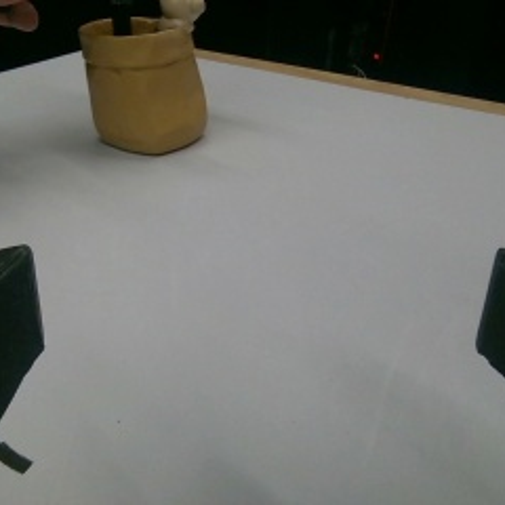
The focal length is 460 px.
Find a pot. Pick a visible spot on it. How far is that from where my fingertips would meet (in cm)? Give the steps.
Where the fingertips would meet: pixel (258, 279), depth ≈ 11.2 cm
Pot: pixel (144, 89), depth ≈ 29.4 cm
Ahead = object depth - fingertip depth = 29.4 - 11.2 = 18.2 cm
Right of the fingertips ≈ -5.9 cm
Down from the fingertips ≈ -11.1 cm
Distance = √(ahead² + right² + down²) = √(18.2² + (-5.9)² + (-11.1)²) = 22.1 cm
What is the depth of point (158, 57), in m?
0.287
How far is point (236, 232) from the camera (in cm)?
24.1
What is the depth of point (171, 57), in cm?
29.2
